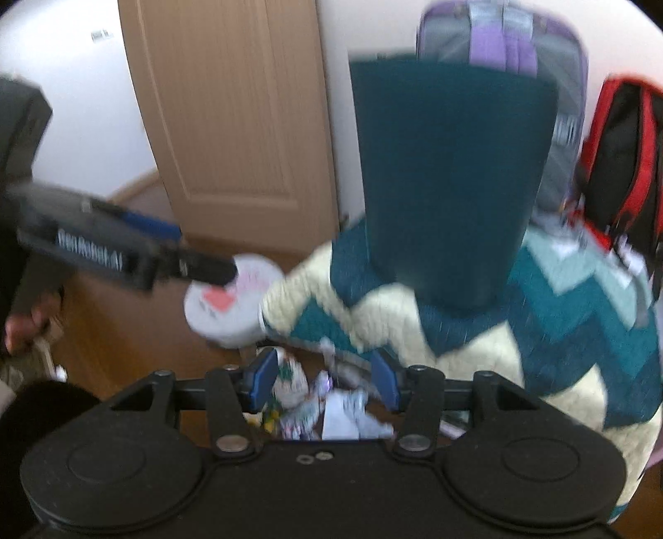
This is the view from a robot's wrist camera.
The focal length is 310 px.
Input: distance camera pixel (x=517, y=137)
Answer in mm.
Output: 196 millimetres
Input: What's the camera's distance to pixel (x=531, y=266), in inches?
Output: 16.3 inches
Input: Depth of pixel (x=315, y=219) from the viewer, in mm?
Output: 995 millimetres
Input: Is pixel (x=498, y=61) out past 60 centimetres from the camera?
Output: no
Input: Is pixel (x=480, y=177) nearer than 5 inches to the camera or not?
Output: no
